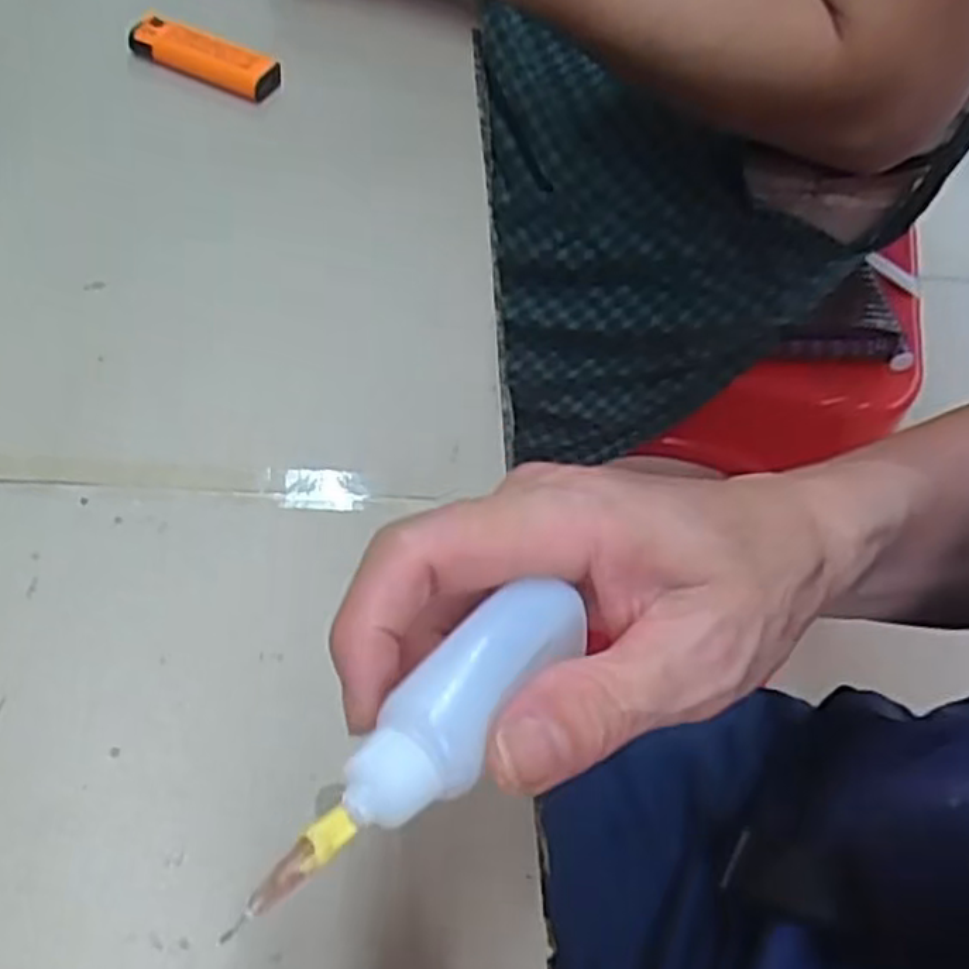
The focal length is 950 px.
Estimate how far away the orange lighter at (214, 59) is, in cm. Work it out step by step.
Endpoints: (131, 28), (278, 87)
Actual span ≈ 8.1 cm
Apparent span = √((278 - 131)² + (87 - 28)²) = 158 px
Distance = focal length · actual span / apparent span = 950 · 8.1 / 158 = 48.7 cm
